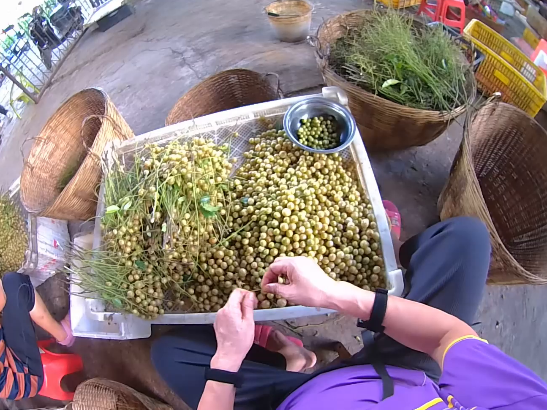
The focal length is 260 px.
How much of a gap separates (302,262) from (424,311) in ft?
0.729

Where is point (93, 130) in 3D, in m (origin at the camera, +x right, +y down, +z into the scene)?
(-0.925, -0.403, 1.079)

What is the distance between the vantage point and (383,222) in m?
0.557

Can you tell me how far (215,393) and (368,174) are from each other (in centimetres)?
56.0

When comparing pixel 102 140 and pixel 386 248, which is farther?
pixel 102 140

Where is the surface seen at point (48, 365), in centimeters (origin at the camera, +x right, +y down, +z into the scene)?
(-98.6, 72.9, 66.2)

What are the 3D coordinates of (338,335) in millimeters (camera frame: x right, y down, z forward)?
(227, 426, 766)

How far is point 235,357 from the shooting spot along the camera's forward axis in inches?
14.14

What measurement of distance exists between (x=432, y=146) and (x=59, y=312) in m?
1.942

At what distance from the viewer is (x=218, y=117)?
757mm

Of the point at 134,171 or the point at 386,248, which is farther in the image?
the point at 134,171

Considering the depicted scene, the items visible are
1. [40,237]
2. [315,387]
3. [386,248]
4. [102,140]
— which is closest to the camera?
[315,387]

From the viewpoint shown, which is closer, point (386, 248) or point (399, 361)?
point (399, 361)

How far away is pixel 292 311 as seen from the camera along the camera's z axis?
51.2 centimetres

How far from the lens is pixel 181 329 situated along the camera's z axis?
0.584m

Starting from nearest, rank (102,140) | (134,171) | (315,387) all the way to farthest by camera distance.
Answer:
1. (315,387)
2. (134,171)
3. (102,140)

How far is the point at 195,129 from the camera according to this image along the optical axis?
0.746 metres

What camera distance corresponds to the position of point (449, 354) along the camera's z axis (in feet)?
0.831

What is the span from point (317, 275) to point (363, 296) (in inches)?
3.37

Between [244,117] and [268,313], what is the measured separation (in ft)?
1.796

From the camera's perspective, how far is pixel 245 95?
1.145 meters

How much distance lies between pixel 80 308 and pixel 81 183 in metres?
0.527

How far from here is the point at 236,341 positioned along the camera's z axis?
369 mm
